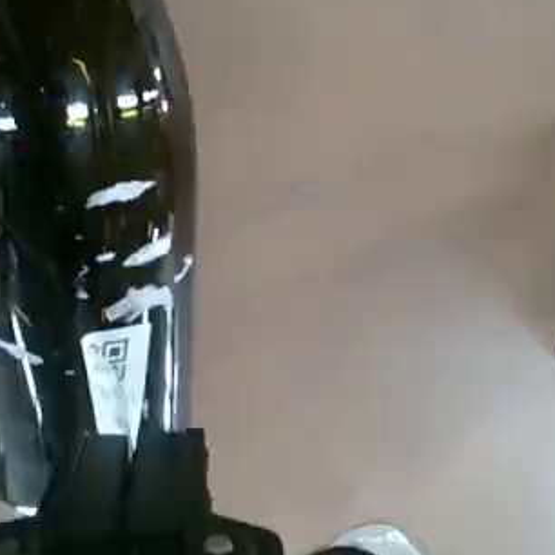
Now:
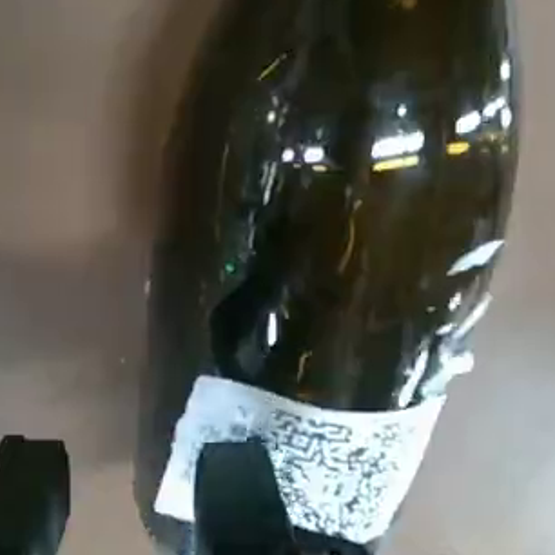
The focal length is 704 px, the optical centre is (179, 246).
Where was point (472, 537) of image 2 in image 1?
[383, 493]
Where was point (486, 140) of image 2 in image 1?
[136, 95]
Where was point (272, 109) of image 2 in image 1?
out of view
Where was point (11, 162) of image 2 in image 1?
out of view
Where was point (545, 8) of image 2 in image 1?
out of view
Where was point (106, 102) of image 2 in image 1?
out of view
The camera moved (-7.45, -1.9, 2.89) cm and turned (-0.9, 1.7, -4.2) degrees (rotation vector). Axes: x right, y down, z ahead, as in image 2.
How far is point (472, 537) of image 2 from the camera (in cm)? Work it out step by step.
Same point in image 1: (383, 493)
Lens distortion: small
Without the rotation = (383, 493) rotated by (0.9, -1.7, 4.2) degrees = (342, 492)
Parallax in x = 342 − 472 = -130 px
Pixels from centre = 342 − 179 = 163 px
Depth = (focal length × move right − pixels from centre × move ahead) / parallax = (704 × (-7.45) − 163 × 2.89) / (-130) = (-5244.8 − 471.07) / (-130) = -5715.87 / (-130) = 44.0 cm
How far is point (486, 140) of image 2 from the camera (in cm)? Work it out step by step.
Same point in image 1: (136, 95)
Lens distortion: small
Without the rotation = (136, 95) rotated by (0.9, -1.7, 4.2) degrees = (126, 80)
Parallax in x = 126 − 486 = -360 px
Pixels from centre = 126 − 179 = -53 px
Depth = (focal length × move right − pixels from centre × move ahead) / parallax = (704 × (-7.45) − (-53) × 2.89) / (-360) = (-5244.8 − (-153.17)) / (-360) = -5091.63 / (-360) = 14.1 cm
